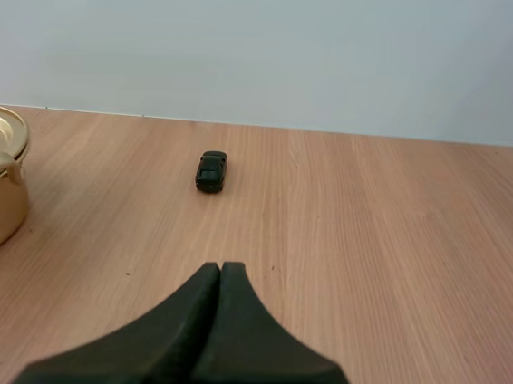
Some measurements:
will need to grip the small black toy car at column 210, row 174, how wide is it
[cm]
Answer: around 2.8 centimetres
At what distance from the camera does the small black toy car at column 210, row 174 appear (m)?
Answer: around 0.355 metres
